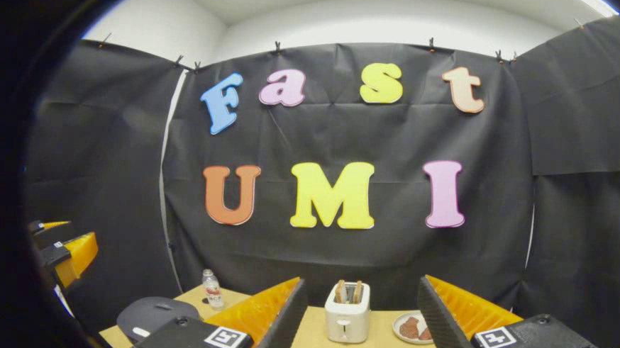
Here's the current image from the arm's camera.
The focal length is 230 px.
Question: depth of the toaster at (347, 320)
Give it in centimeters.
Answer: 50.8 cm

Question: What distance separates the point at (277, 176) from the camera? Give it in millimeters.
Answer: 1027 mm

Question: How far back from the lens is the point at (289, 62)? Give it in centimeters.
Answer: 113.3 cm

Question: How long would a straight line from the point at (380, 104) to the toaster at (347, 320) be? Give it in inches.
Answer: 38.7 in

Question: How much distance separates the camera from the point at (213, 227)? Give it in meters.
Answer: 1.030 m

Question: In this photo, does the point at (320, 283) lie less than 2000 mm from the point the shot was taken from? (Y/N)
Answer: Y

